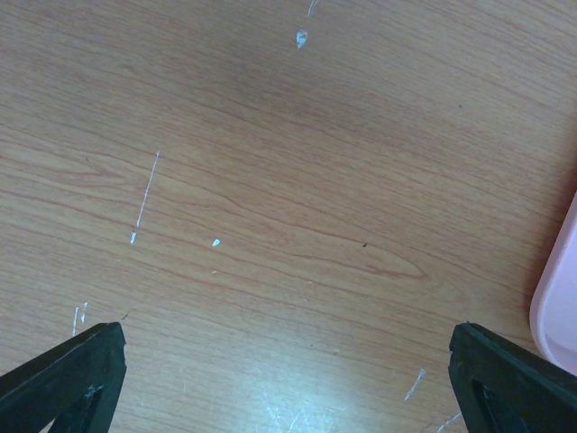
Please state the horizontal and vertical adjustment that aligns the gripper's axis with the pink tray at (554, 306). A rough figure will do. Shift 14 cm right and 5 cm down.
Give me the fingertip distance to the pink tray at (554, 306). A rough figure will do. Distance is 17 cm.
